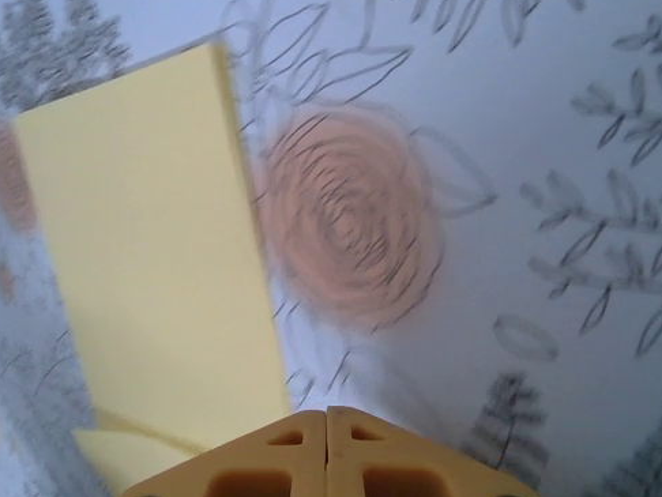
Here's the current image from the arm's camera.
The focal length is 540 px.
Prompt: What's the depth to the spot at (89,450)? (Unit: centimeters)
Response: 20.2 centimeters

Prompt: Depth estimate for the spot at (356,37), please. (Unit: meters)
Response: 0.084 meters

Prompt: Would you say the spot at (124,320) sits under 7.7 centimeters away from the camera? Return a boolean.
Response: false

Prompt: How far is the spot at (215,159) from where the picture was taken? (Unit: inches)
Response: 4.4 inches

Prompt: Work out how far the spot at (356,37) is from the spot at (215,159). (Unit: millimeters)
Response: 43 millimeters

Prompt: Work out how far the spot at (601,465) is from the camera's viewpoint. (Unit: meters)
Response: 0.075 meters

